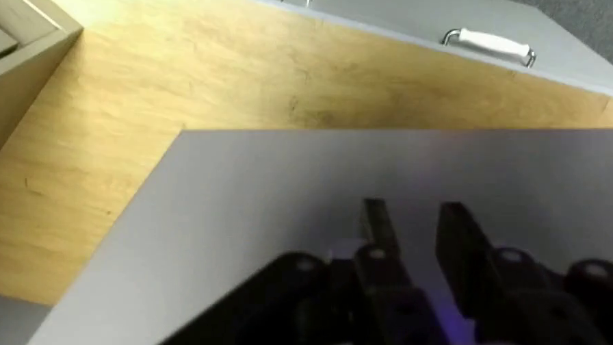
Comparing how far pixel [535, 78] and pixel [467, 9] are from the camera, the farther is pixel [467, 9].
In camera coordinates, pixel [265, 20] has a depth of 644 millimeters.
Depth comparison of pixel [451, 109] and pixel [73, 212]: the farther is pixel [73, 212].
The depth of pixel [359, 80] is 672 millimeters.
